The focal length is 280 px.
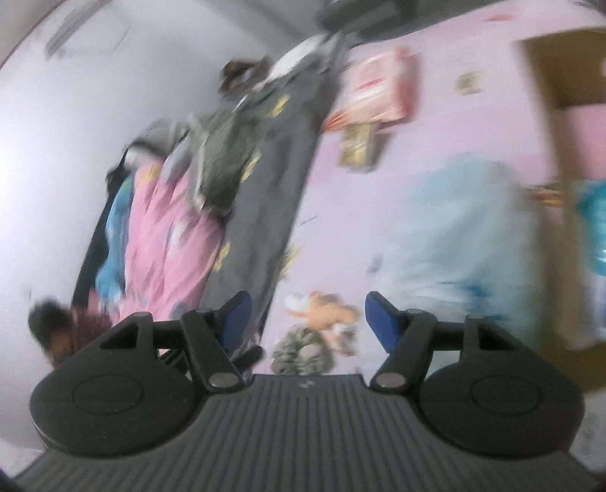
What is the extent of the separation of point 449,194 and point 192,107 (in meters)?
2.94

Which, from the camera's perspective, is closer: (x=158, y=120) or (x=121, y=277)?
(x=121, y=277)

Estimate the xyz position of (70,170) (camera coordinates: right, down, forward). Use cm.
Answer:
(-207.9, -56.5, 176.9)

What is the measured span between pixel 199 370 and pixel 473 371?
6.7 centimetres

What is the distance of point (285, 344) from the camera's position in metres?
0.35

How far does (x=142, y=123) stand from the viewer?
87.07 inches

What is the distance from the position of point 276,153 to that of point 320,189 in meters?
0.12

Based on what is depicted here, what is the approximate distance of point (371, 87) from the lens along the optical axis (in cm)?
40.0

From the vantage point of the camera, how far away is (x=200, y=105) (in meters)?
2.55

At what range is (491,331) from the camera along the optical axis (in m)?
0.07

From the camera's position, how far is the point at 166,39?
7.025ft

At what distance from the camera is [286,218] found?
476 mm

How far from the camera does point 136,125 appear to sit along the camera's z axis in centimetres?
217.9

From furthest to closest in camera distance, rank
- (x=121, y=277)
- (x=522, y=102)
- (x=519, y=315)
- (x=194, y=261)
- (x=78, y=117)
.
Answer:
(x=78, y=117), (x=121, y=277), (x=194, y=261), (x=522, y=102), (x=519, y=315)

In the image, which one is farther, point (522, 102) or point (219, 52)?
point (219, 52)

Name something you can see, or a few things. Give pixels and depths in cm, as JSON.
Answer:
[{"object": "orange plush", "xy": [322, 307], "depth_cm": 36.0}]

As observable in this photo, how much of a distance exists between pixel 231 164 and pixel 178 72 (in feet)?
8.19

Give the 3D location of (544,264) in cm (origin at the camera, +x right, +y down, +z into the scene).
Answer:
(14.6, 1.8, 13.1)
